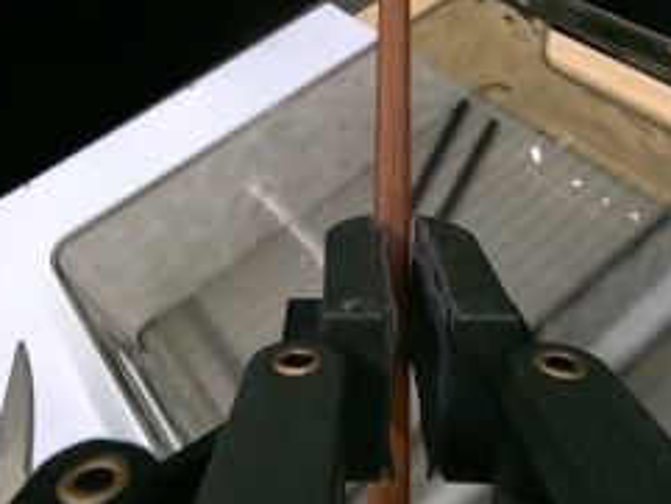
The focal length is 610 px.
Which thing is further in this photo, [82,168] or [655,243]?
[82,168]

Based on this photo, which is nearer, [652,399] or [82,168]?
[652,399]

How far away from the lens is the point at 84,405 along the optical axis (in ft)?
0.952

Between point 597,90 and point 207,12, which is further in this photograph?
point 207,12

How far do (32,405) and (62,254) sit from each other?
9.3cm

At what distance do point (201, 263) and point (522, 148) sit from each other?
182 millimetres

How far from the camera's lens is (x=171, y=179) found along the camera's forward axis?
26.2 centimetres

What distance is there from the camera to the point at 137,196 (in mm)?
258

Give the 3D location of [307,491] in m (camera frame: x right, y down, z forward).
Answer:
(-0.002, 0.020, 0.052)

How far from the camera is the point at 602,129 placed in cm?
31.2

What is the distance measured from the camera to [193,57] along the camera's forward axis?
4.048ft

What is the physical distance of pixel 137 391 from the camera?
20.8cm

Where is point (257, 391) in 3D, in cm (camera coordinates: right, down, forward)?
(-0.8, 1.5, 6.5)

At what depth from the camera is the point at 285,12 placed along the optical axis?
52.13 inches

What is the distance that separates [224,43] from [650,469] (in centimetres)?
132.3

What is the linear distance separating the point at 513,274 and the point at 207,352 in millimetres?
151

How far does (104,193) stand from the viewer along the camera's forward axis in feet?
1.211
